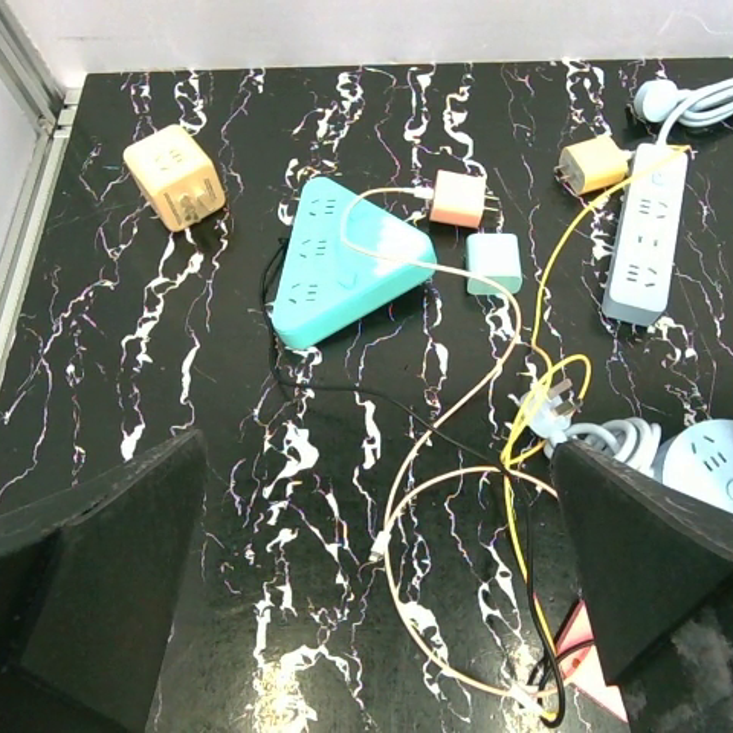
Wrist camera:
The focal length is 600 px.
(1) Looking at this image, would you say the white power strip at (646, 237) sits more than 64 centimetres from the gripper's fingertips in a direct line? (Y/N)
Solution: N.
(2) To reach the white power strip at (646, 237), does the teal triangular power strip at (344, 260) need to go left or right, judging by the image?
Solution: right
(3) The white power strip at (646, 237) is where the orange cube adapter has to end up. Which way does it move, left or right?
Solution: right
